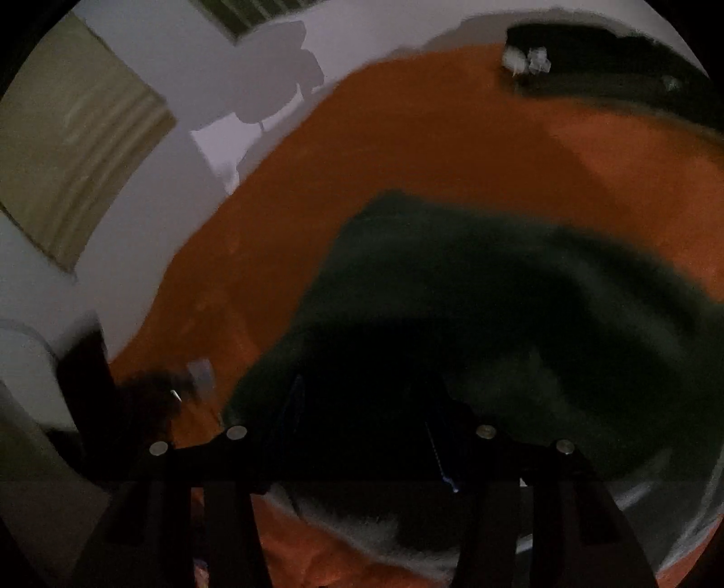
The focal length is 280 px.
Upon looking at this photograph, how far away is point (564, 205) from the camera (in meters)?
0.201

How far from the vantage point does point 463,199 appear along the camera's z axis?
0.266 metres

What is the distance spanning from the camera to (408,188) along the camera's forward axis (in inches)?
12.50

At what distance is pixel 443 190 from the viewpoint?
28.8 centimetres

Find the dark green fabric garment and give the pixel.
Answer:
[475, 316]

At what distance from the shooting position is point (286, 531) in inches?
7.02

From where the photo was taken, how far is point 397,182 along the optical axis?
0.335m
